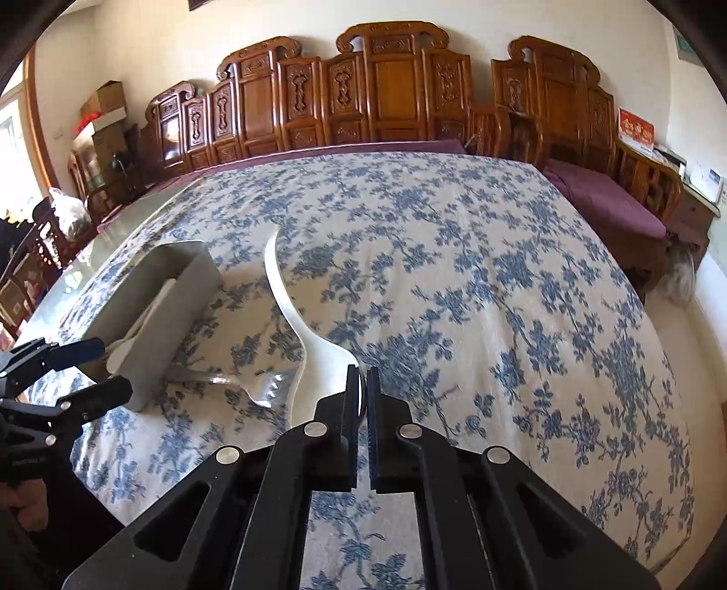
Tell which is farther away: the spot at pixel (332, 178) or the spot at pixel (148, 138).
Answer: The spot at pixel (148, 138).
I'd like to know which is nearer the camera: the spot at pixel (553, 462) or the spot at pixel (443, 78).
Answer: The spot at pixel (553, 462).
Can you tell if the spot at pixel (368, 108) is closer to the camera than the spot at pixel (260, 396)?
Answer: No.
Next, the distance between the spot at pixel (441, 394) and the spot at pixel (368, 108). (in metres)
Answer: 1.291 metres.
